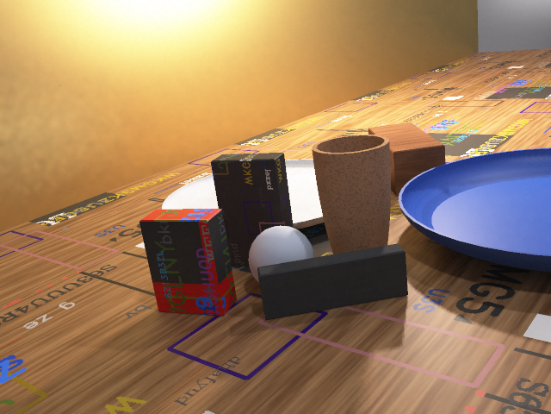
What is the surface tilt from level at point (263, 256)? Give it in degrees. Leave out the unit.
63
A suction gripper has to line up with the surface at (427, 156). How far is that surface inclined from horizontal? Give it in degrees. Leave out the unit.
90
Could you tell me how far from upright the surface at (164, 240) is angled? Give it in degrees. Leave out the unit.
0
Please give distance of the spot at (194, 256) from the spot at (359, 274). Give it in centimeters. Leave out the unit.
9
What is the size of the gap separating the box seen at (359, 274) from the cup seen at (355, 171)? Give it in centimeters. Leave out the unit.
3
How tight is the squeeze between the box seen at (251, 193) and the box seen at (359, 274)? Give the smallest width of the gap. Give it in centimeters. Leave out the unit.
5
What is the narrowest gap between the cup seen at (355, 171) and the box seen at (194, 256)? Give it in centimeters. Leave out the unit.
7
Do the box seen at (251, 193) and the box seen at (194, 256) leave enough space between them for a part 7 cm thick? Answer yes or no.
no
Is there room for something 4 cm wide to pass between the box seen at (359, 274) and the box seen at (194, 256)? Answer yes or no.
no
